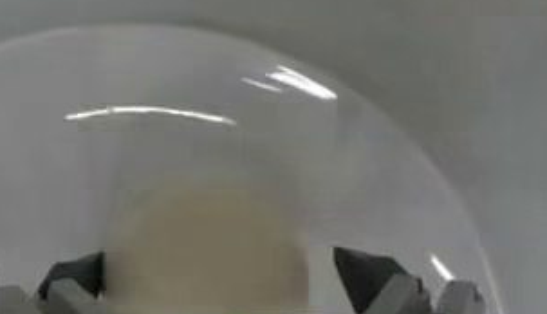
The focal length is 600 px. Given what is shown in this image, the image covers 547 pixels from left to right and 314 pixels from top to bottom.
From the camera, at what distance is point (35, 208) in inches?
8.48

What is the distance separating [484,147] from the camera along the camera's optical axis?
0.924ft

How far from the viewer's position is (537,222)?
294 mm

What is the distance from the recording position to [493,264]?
0.945 feet

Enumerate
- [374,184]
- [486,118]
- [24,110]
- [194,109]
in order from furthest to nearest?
[486,118] → [374,184] → [194,109] → [24,110]

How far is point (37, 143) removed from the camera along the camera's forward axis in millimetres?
209

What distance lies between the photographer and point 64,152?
0.700 ft

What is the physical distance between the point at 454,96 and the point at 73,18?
0.550 ft

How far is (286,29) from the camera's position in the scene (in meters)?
0.25

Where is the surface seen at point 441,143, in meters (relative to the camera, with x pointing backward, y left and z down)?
(-0.274, -0.073, -0.006)

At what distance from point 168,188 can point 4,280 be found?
0.07 meters

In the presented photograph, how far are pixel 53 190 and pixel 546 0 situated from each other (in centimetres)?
23.3

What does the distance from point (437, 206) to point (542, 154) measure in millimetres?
73

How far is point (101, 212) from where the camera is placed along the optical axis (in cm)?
22.4

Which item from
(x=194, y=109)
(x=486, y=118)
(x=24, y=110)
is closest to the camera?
(x=24, y=110)

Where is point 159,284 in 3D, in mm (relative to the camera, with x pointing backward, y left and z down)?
(-238, 46, 51)

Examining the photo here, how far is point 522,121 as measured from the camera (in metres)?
0.29

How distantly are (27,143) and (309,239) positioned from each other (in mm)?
118

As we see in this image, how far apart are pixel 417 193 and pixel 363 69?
5.7 centimetres

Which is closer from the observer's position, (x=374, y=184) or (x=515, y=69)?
(x=374, y=184)

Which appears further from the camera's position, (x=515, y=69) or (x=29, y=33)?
(x=515, y=69)

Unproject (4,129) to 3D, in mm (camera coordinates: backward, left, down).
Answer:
(-202, 96, -10)

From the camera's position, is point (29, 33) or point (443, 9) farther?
point (443, 9)
